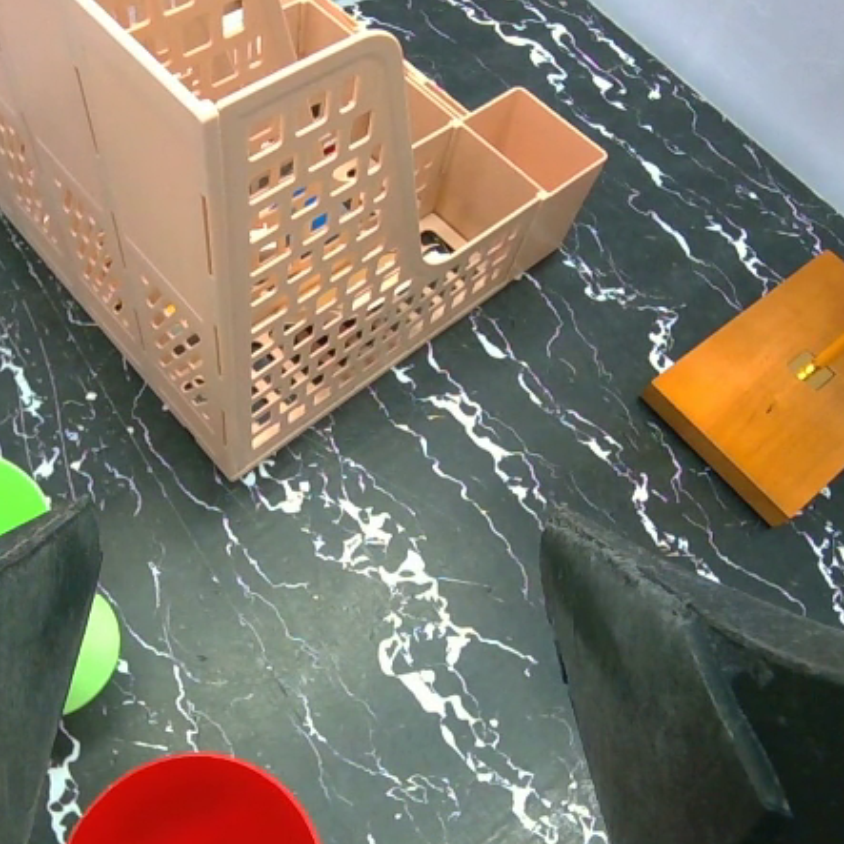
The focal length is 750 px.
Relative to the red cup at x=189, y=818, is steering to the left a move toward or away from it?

toward

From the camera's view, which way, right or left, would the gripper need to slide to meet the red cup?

left

